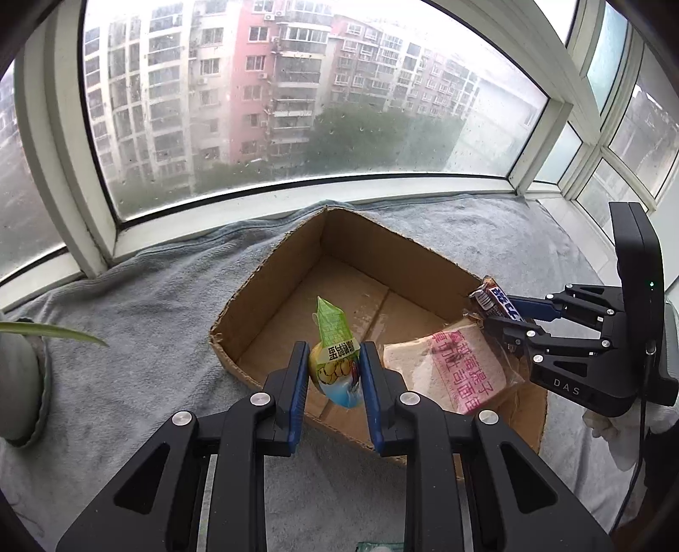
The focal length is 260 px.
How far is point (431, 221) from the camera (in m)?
0.367
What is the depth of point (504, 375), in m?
0.181
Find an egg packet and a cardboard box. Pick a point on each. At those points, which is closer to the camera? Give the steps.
Egg packet: at (333, 359), depth ≈ 10.7 cm
Cardboard box: at (397, 292), depth ≈ 26.5 cm
Comparison: 10.7 < 26.5
Answer: egg packet
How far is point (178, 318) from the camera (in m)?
0.203
